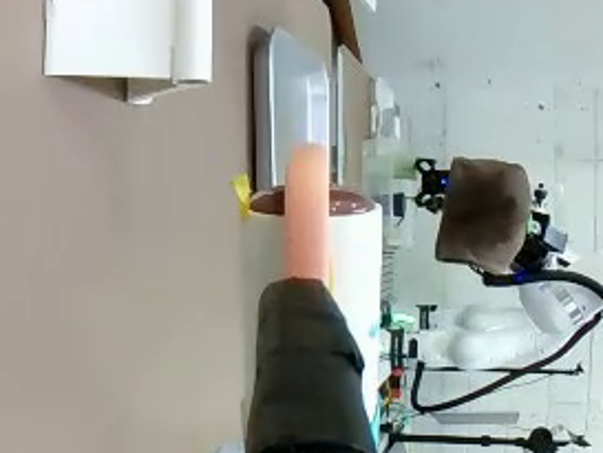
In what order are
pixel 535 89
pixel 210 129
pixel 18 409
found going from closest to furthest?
pixel 18 409 < pixel 210 129 < pixel 535 89

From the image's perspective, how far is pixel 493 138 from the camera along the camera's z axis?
12.536ft

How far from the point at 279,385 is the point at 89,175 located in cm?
46.9

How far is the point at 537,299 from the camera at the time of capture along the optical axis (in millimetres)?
1321

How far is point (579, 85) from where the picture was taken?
12.170 ft

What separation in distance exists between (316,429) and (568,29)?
3.975 meters

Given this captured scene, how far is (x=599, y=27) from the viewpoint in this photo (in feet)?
12.076

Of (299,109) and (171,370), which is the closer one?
(171,370)

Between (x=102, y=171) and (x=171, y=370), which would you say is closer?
(x=102, y=171)

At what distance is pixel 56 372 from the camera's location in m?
0.514

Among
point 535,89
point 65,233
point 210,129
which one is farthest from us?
point 535,89

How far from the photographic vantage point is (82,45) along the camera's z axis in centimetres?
51.1

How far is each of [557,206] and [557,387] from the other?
85.9 centimetres

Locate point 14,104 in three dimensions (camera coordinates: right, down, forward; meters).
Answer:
(-0.175, -0.078, 0.472)

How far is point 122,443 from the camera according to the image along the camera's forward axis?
60.5cm

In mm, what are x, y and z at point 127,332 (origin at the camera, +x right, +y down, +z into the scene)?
(-137, 82, 615)

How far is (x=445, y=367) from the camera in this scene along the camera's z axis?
7.462 feet

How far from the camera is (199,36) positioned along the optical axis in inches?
20.74

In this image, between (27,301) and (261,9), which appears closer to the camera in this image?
(27,301)

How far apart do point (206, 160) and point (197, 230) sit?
0.075 meters

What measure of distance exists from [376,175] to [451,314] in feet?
3.239

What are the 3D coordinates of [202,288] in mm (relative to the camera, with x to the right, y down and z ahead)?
(-97, 60, 777)

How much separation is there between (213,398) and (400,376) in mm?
1642
